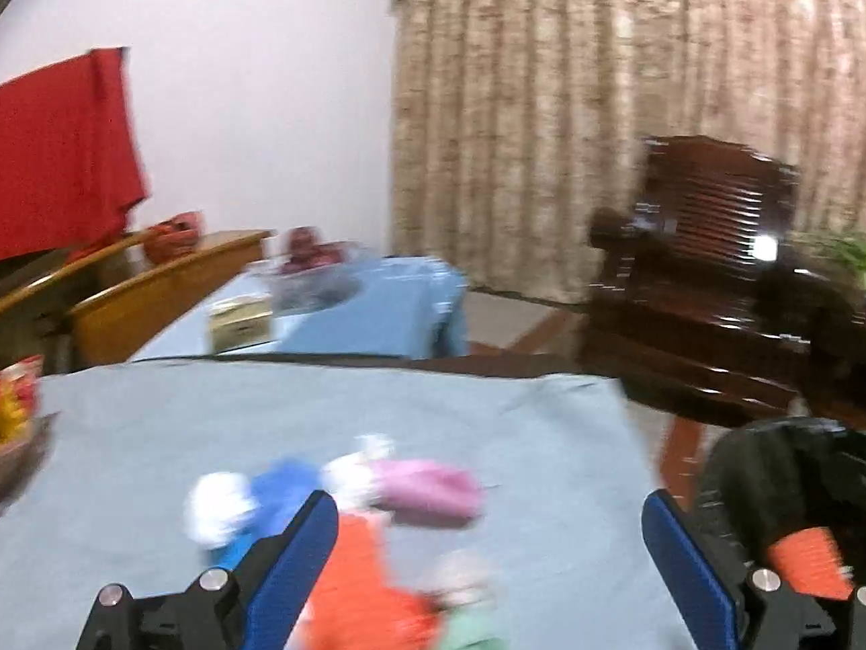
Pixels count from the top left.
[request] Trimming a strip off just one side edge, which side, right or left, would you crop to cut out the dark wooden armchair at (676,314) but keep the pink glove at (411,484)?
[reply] Right
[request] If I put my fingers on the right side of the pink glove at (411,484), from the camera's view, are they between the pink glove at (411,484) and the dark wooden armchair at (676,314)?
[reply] Yes
